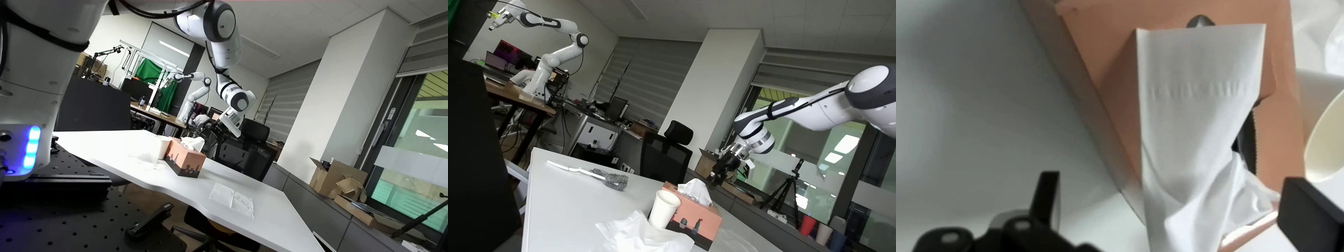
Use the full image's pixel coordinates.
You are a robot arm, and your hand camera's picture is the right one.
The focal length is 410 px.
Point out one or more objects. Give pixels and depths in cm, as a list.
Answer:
- tissue [1199, 107]: 18.0 cm

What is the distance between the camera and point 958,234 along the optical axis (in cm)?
10.6

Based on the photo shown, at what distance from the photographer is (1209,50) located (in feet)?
0.60

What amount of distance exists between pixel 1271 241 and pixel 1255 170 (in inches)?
13.44

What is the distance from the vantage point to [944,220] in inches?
12.66

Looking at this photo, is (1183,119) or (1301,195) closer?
(1301,195)

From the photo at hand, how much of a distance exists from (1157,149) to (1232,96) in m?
0.04

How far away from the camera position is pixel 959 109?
0.29 meters

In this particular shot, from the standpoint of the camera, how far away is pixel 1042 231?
11.0 cm

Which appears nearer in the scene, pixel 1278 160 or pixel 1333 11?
pixel 1278 160

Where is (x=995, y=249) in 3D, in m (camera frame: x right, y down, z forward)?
(-0.034, 0.034, 0.109)

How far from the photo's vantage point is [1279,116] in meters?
0.26

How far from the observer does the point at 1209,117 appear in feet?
0.59

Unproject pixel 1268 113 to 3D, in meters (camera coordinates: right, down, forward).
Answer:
(0.088, -0.007, 0.252)

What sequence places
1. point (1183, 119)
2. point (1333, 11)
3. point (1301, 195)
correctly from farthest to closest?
1. point (1333, 11)
2. point (1183, 119)
3. point (1301, 195)

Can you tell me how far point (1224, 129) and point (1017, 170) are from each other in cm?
20.3

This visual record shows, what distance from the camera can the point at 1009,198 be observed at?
0.34 m

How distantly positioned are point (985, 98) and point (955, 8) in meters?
0.07
